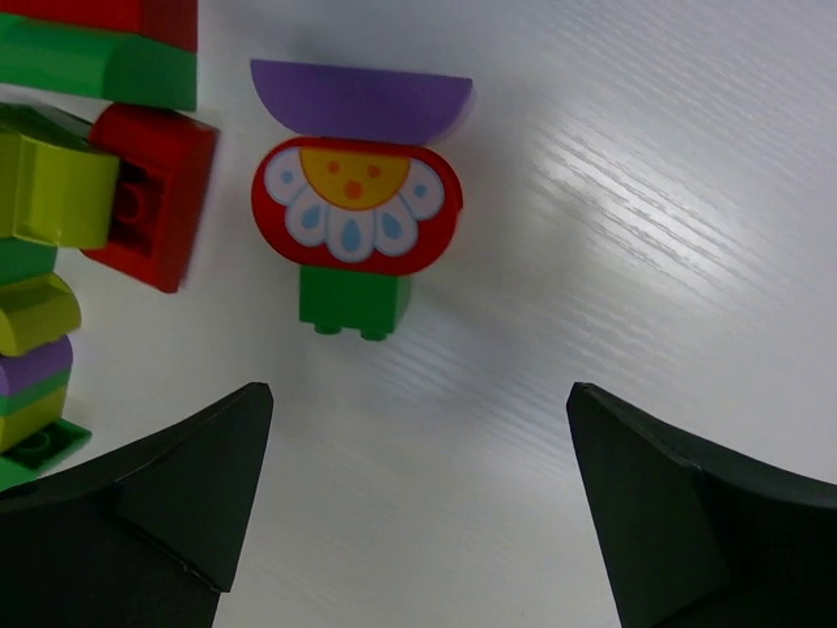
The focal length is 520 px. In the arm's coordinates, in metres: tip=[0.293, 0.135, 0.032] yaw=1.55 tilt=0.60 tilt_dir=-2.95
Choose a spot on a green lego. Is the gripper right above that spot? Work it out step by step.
Green lego: pixel (338, 300)
Going straight down, the gripper lands at: (437, 342)
Offset right in the image ≈ -0.028 m
Offset up in the image ≈ 0.022 m
Image right, in the arm's axes = (cos(yaw), sin(yaw)) = (cos(1.55), sin(1.55)) = (0.021, 1.000)
Image up, in the arm's axes = (-sin(yaw), cos(yaw)) = (-1.000, 0.021)
Move = offset right × image right + offset up × image up = -0.028 × (0.021, 1.000) + 0.022 × (-1.000, 0.021) = (-0.023, -0.028) m
Goal = tip + move = (0.293, 0.135) + (-0.023, -0.028) = (0.270, 0.107) m
Length of the move = √((-0.023)² + (-0.028)²) = 0.036 m
Lined up (within 0.02 m)? 0.036 ≥ 0.02, so no
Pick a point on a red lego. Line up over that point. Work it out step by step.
Red lego: pixel (164, 149)
Going straight down, the gripper lands at: (437, 342)
Offset right in the image ≈ -0.085 m
Offset up in the image ≈ 0.070 m
Image right, in the arm's axes = (cos(yaw), sin(yaw)) = (cos(1.55), sin(1.55)) = (0.021, 1.000)
Image up, in the arm's axes = (-sin(yaw), cos(yaw)) = (-1.000, 0.021)
Move = offset right × image right + offset up × image up = -0.085 × (0.021, 1.000) + 0.070 × (-1.000, 0.021) = (-0.072, -0.084) m
Goal = tip + move = (0.293, 0.135) + (-0.072, -0.084) = (0.221, 0.051) m
Length of the move = √((-0.072)² + (-0.084)²) = 0.111 m
Lined up before the move (within 0.02 m)? 0.111 ≥ 0.02, so no
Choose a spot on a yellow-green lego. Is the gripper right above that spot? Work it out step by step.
Yellow-green lego: pixel (39, 306)
Going straight down, the gripper lands at: (437, 342)
Offset right in the image ≈ -0.150 m
Offset up in the image ≈ 0.015 m
Image right, in the arm's axes = (cos(yaw), sin(yaw)) = (cos(1.55), sin(1.55)) = (0.021, 1.000)
Image up, in the arm's axes = (-sin(yaw), cos(yaw)) = (-1.000, 0.021)
Move = offset right × image right + offset up × image up = -0.150 × (0.021, 1.000) + 0.015 × (-1.000, 0.021) = (-0.018, -0.150) m
Goal = tip + move = (0.293, 0.135) + (-0.018, -0.150) = (0.275, -0.015) m
Length of the move = √((-0.018)² + (-0.150)²) = 0.151 m
Lined up (within 0.02 m)? 0.151 ≥ 0.02, so no
